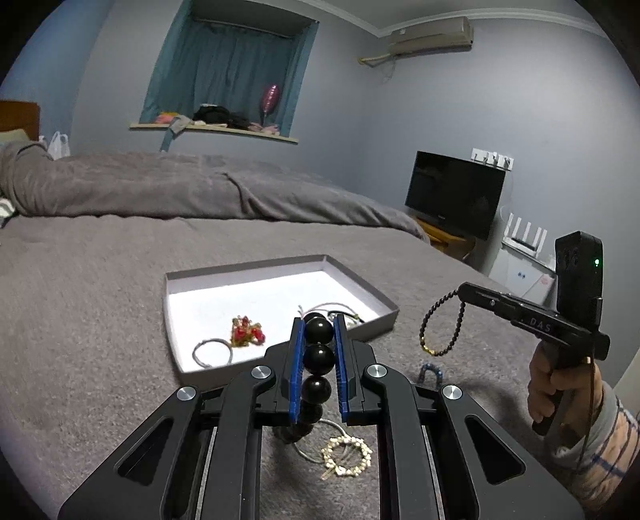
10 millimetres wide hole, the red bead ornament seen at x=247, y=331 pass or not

no

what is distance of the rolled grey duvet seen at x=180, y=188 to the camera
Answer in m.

0.625 metres

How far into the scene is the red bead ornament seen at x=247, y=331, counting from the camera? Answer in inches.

10.7 inches

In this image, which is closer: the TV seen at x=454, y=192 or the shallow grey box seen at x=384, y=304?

the shallow grey box

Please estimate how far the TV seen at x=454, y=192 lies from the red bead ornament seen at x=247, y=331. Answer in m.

1.566 metres

